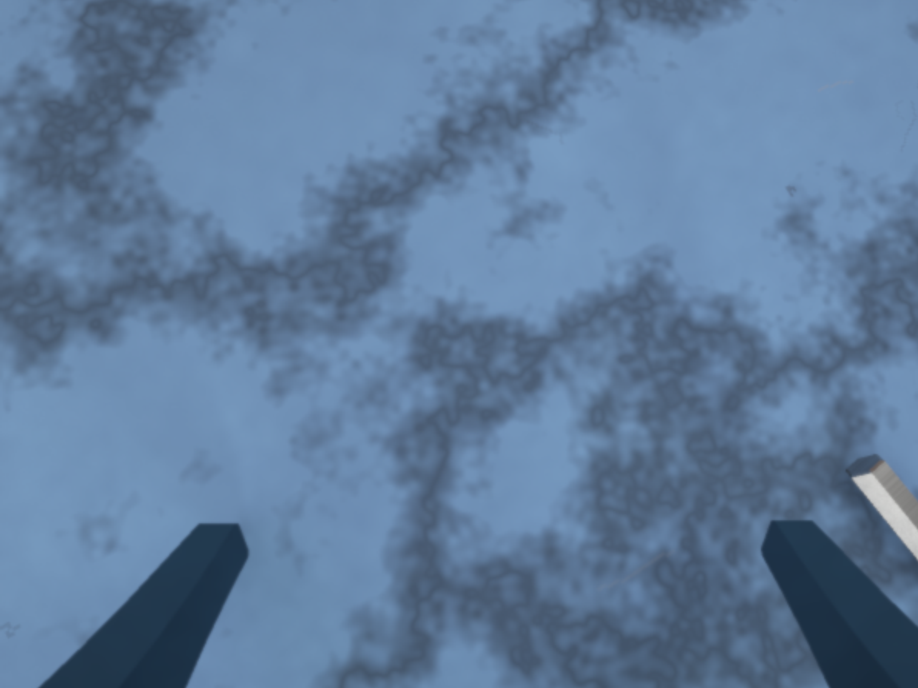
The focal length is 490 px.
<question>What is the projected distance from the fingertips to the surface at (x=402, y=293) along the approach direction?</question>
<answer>3.9 cm.</answer>
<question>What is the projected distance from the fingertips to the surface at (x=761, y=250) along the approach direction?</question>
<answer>5.2 cm.</answer>
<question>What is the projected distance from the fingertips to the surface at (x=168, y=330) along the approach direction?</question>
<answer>3.0 cm.</answer>
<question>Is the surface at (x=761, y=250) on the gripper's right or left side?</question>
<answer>Right.</answer>
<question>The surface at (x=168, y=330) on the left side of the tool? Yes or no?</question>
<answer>Yes.</answer>
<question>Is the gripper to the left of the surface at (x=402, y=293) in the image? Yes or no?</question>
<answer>No.</answer>
